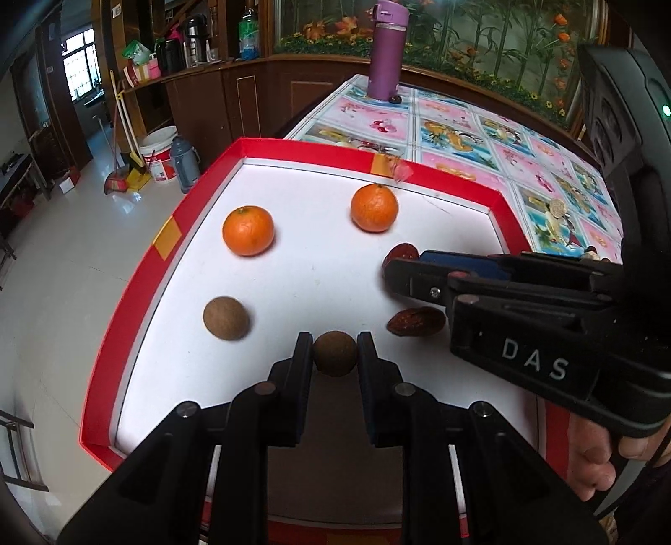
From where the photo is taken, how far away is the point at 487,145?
1.131 ft

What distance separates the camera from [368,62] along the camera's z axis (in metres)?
0.90

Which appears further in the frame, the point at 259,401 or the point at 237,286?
the point at 237,286

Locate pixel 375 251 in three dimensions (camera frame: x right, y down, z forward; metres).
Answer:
(0.029, -0.017, 0.172)

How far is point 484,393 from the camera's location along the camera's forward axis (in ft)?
0.39

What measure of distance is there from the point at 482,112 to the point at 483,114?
0.01 meters

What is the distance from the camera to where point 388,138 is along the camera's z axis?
0.995 feet

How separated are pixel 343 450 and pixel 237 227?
5.17 inches

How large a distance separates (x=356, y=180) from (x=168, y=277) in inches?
6.84

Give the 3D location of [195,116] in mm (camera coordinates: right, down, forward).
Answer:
(-785, -917, 1114)

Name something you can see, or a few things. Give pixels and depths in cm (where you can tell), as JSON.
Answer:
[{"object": "red-rimmed white tray", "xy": [176, 218], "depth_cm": 14.4}, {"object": "purple bottle", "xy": [388, 50]}, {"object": "patterned tablecloth", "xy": [461, 126], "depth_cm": 38.2}, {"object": "floor", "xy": [63, 252]}, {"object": "brown longan", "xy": [334, 353], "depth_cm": 10.8}]

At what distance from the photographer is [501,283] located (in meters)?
0.08

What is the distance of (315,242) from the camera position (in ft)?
0.56

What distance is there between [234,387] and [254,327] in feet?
0.11

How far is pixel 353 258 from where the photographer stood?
166mm

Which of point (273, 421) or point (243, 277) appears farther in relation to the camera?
point (243, 277)

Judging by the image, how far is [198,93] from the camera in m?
0.98
